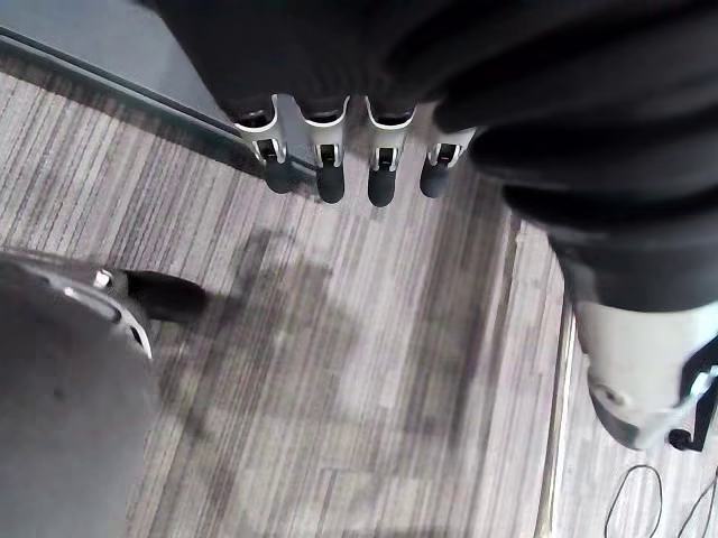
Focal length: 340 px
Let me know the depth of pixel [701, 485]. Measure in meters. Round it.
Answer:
About 1.11 meters
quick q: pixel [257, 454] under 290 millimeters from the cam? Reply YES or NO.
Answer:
NO
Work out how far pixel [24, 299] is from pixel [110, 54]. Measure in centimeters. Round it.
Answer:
About 44 centimeters
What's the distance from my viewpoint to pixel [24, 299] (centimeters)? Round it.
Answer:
About 11 centimeters
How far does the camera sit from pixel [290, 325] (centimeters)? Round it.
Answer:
About 60 centimeters
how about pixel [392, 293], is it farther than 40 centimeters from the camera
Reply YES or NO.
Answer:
YES
